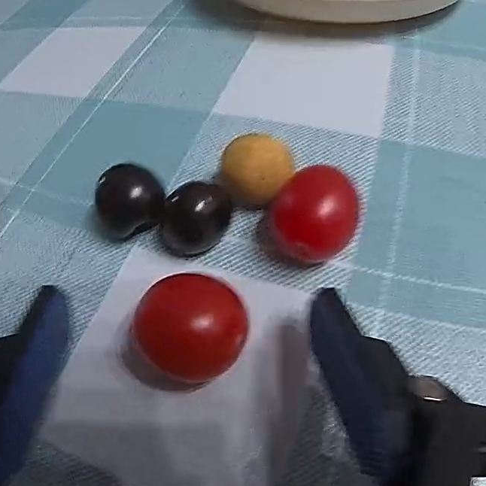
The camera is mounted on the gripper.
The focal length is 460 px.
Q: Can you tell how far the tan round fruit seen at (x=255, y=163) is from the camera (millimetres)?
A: About 153 millimetres from the camera.
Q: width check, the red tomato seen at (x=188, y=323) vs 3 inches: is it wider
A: no
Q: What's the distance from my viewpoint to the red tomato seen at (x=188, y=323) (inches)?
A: I'd say 4 inches.
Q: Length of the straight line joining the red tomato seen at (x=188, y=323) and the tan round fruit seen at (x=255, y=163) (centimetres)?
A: roughly 6 centimetres
